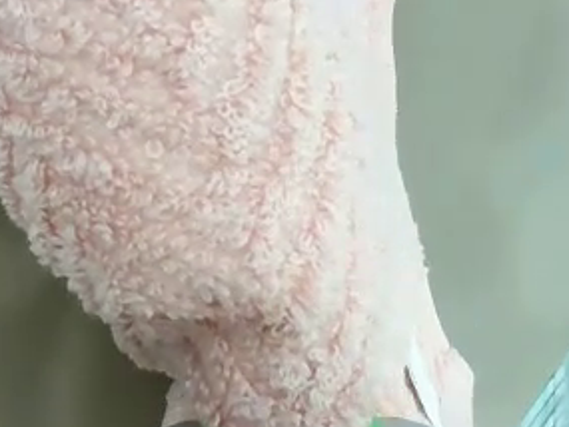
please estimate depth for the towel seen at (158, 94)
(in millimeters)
Estimated at 98 millimeters.
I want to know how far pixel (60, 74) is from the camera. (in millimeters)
Maybe 95 millimeters.
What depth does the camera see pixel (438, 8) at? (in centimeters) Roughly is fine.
I'd say 38 centimeters.
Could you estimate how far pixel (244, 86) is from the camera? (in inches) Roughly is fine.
4 inches, roughly.
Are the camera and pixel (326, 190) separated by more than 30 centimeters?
No
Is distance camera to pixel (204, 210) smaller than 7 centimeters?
No
